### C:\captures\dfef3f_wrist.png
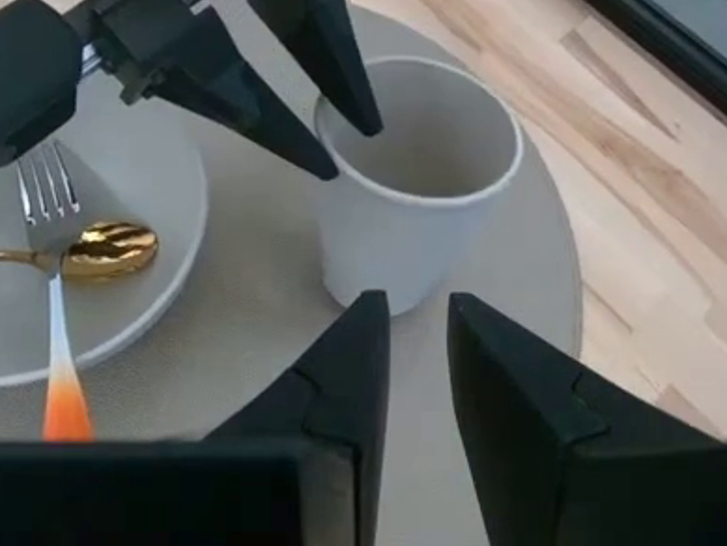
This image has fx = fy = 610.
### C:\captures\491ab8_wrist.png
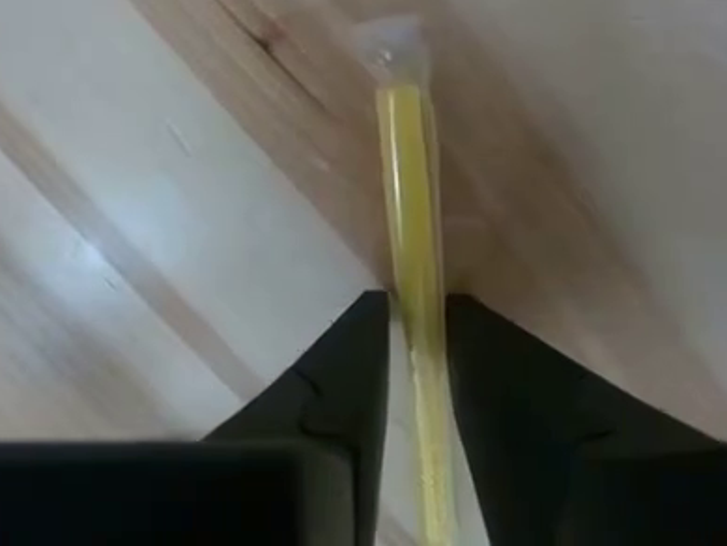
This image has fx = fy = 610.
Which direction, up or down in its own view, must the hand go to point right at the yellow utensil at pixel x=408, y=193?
It's up.
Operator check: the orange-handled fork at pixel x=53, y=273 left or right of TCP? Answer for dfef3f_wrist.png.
The orange-handled fork at pixel x=53, y=273? left.
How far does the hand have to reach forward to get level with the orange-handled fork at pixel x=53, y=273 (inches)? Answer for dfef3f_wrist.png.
Approx. 6.3 inches.
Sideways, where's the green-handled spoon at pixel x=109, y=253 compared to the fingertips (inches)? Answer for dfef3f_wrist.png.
It's 5.2 inches to the left.
